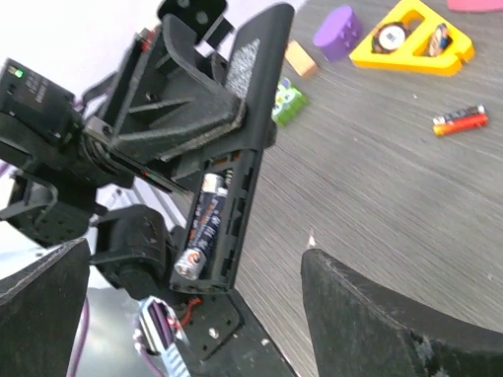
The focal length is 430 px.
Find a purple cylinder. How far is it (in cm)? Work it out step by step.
Position in the image: (336, 37)
Opposite edges: (321, 51), (355, 17)
Apparent size = sqrt((355 - 321)^2 + (51 - 17)^2) = 48 px
Real size ≈ 5.7 cm
Depth = focal length * real size / apparent size = 430 * 5.7 / 48 = 51.1 cm
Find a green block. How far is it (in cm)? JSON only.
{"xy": [290, 100], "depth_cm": 55.5}
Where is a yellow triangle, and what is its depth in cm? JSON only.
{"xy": [406, 58], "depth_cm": 45.9}
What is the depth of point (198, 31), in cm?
30.9
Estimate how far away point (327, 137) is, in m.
0.506
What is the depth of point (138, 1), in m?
0.634
